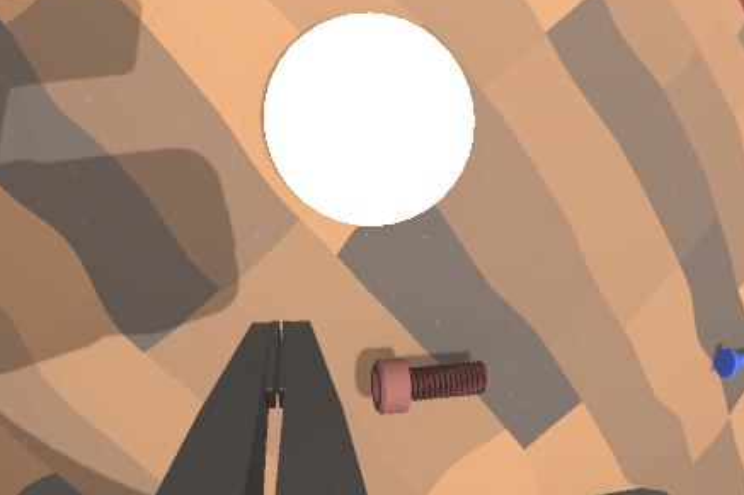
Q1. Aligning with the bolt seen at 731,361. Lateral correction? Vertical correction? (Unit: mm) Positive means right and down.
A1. (272, 103)

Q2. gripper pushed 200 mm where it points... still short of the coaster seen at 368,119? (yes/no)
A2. no

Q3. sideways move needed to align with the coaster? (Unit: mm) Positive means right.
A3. 30

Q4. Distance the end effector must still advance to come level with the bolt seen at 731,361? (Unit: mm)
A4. 80

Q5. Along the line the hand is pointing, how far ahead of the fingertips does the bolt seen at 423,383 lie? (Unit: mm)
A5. 64

